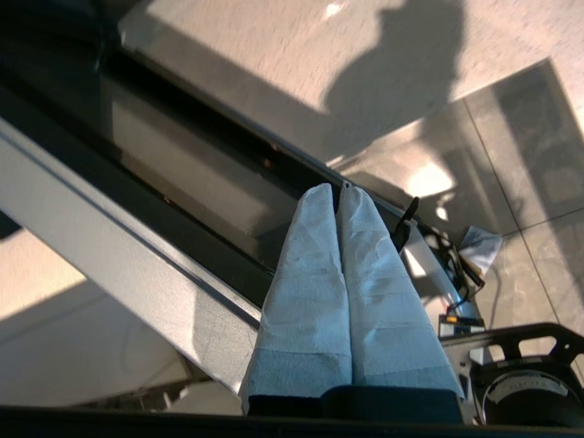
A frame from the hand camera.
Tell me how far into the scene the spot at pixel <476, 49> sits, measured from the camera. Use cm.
34 cm
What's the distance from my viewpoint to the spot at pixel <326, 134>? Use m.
0.39 m
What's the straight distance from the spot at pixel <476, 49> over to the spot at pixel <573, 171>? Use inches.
5 in
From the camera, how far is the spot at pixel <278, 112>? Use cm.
40 cm
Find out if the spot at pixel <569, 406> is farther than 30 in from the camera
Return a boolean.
false
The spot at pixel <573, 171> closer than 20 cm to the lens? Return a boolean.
false
